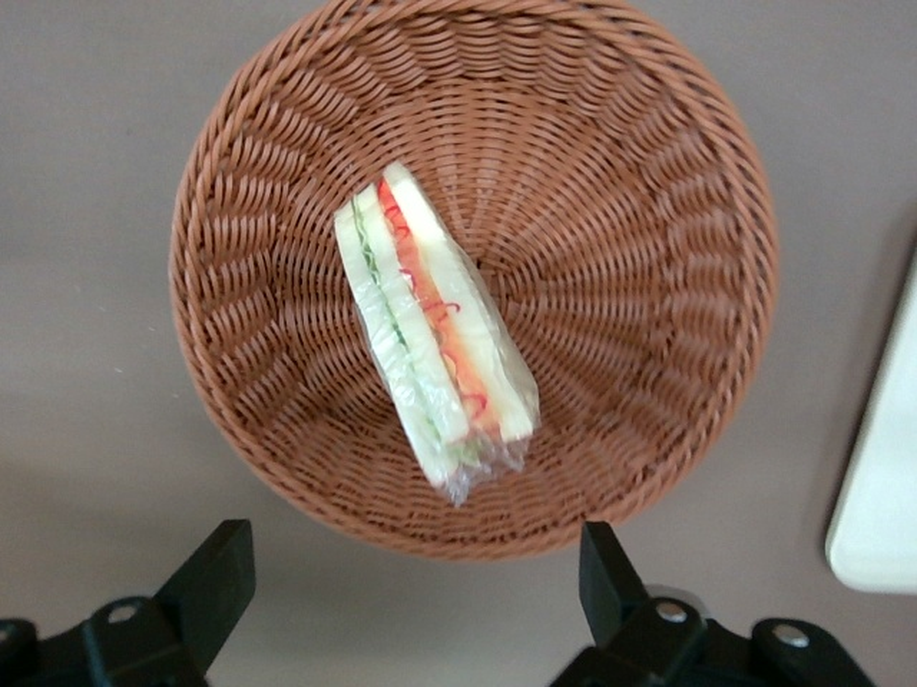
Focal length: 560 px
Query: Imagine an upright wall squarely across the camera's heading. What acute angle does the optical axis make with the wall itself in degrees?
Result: 18 degrees
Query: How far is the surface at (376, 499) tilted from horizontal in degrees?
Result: 60 degrees
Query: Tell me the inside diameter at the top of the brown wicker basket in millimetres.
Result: 275 millimetres
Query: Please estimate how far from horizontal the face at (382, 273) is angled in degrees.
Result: 47 degrees
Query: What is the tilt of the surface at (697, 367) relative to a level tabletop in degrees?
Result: 62 degrees
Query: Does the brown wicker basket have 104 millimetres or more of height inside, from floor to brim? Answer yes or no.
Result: no
